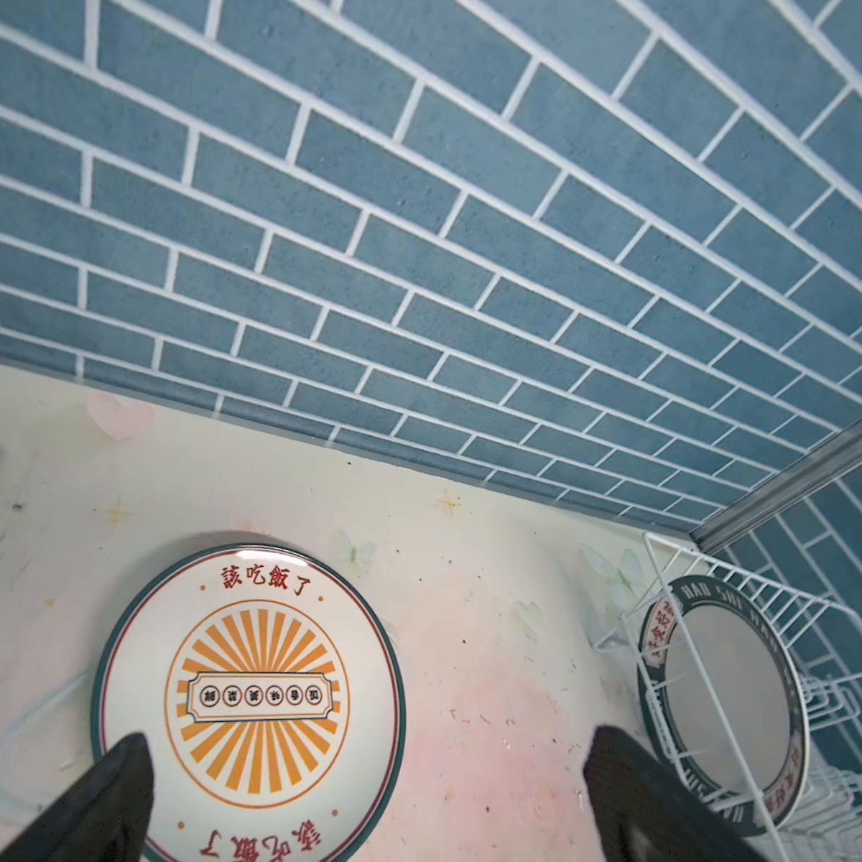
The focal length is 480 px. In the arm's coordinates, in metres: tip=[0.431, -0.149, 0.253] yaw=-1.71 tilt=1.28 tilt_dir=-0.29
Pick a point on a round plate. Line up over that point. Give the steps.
Round plate: pixel (251, 672)
Going straight down, the gripper lands: below the picture
Error right in the picture ~ 0.030 m
Error up in the picture ~ 0.116 m
Picture right, in the arm's axes = (cos(yaw), sin(yaw)) = (cos(-1.71), sin(-1.71)) = (-0.139, -0.990)
Picture up, in the arm's axes = (-sin(yaw), cos(yaw)) = (0.990, -0.139)
Move = error right * picture right + error up * picture up = 0.030 * (-0.139, -0.990) + 0.116 * (0.990, -0.139) = (0.111, -0.046) m
Target = tip + move = (0.431, -0.149) + (0.111, -0.046) = (0.542, -0.195) m
Length of the move = sqrt(0.111**2 + (-0.046)**2) = 0.120 m
Lined up to begin with (within 0.02 m)? 0.120 >= 0.02, so no
